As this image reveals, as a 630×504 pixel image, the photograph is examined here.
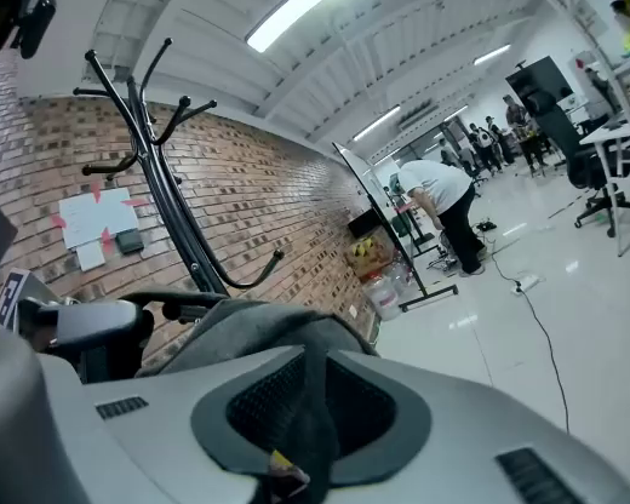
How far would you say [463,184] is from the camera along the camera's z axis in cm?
120.9

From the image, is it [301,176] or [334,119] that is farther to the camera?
[334,119]

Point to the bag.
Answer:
[244,327]

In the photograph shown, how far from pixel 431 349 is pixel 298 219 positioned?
136.9 centimetres

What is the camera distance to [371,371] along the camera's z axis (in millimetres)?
72

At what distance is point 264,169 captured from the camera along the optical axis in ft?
4.741

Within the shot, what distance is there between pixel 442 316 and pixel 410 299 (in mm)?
409

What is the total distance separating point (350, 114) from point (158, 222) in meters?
3.491

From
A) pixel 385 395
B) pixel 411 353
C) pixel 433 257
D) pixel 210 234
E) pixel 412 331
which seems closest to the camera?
pixel 385 395

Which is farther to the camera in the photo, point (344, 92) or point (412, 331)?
point (344, 92)

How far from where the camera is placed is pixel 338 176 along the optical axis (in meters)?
3.118

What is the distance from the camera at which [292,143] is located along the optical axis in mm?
2262

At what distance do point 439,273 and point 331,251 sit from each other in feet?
3.989

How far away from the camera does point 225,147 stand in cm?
118.7

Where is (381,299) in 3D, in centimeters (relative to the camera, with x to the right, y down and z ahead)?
(62.1, 45.0, 162.7)

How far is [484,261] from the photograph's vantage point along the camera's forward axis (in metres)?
1.378

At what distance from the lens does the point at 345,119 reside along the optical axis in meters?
2.931

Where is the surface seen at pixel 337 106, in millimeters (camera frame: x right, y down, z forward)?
(355, -2466, 2629)

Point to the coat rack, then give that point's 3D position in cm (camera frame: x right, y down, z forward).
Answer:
(177, 224), at (-23.0, -4.7, 26.8)
